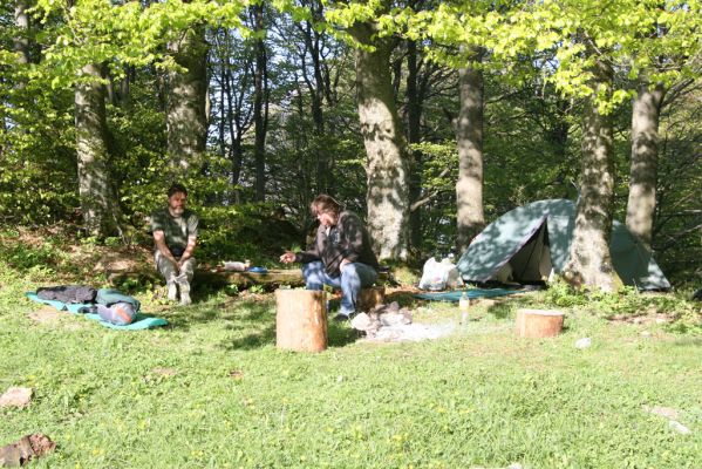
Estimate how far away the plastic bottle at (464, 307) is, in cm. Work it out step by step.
Edge pixels: (464, 291), (464, 324)
True size ≈ 37.9 cm
Size in pixels = 324 - 291 = 33 px
Focal length ≈ 610 px
Distance from the camera = focal length × true size / size in pixels = 610 × 37.9 / 33 = 700.6 cm
